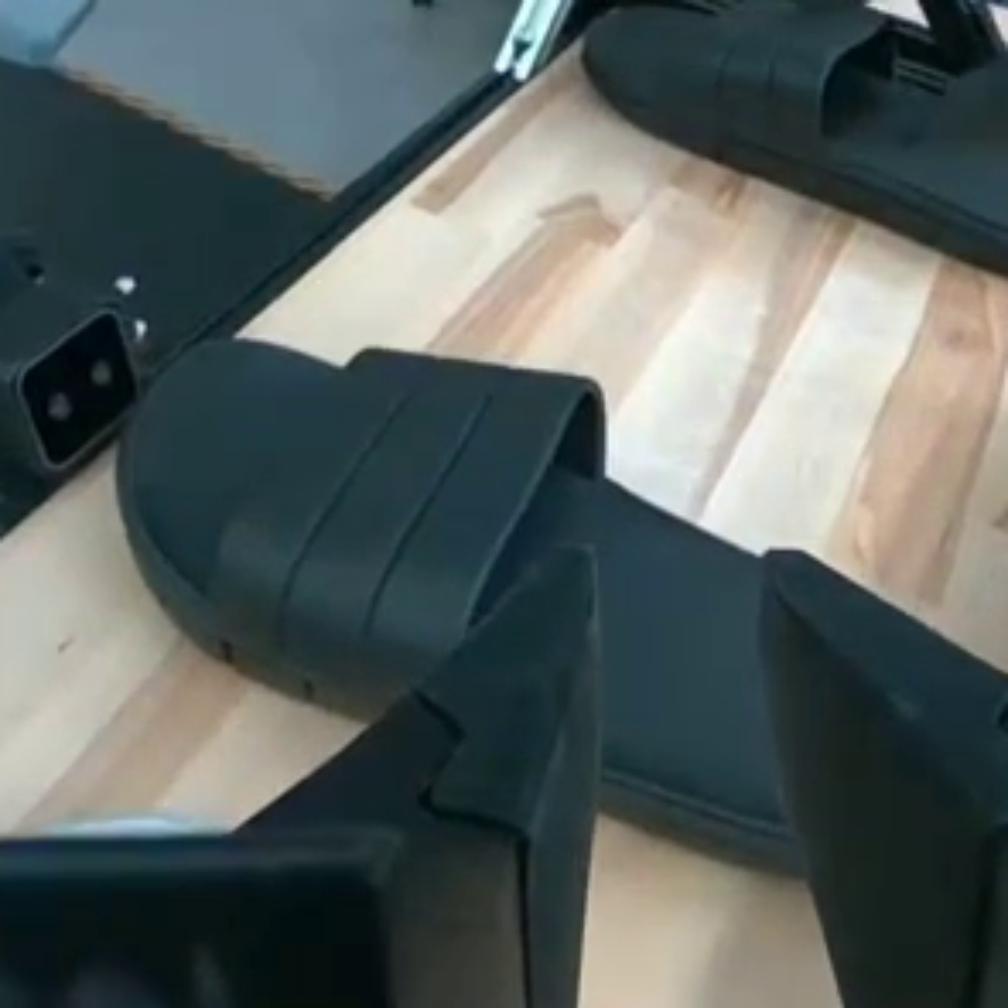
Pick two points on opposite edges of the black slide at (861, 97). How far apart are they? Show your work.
Real span ≈ 9.2 cm
Opposite edges: (820, 199), (888, 31)
Apparent span = √((888 − 820)² + (199 − 31)²) = 181 px
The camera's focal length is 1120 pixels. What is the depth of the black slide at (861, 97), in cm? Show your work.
Distance from the camera = focal length × real span / apparent span = 1120 × 9.2 / 181 = 56.9 cm
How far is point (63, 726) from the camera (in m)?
0.300
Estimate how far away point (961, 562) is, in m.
0.396
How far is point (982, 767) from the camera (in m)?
0.066
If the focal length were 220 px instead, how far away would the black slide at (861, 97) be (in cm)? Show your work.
Distance from the camera = focal length × real span / apparent span = 220 × 9.2 / 181 = 11.2 cm
